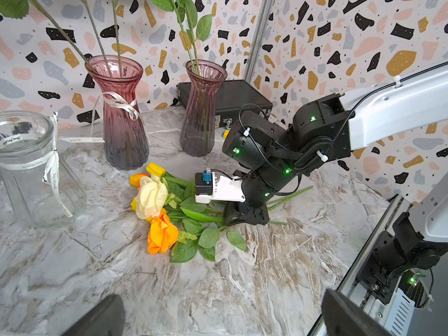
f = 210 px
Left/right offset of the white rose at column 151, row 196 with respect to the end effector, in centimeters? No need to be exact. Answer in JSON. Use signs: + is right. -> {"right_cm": -13}
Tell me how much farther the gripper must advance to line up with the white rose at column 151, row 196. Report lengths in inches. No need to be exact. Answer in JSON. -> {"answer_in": 11}
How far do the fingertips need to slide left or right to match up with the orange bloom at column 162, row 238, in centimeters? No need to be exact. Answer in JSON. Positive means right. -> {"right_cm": -11}
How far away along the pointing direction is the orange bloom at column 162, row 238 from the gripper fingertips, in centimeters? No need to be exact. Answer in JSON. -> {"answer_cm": 23}
